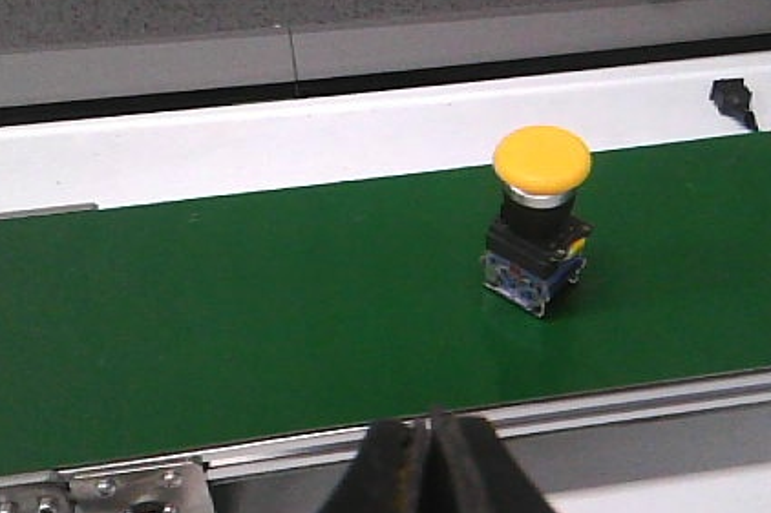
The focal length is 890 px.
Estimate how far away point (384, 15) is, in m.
0.58
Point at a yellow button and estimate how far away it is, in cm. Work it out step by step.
Pixel: (545, 161)
Edge pixels: (494, 160), (591, 160)
Span in the image = 591 − 494 = 97 px
Physical span ≈ 3.5 cm
Depth = focal length × physical span ÷ span in the image = 890 × 3.5 ÷ 97 = 32.1 cm
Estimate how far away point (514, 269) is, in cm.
36.7
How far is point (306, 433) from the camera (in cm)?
34.8
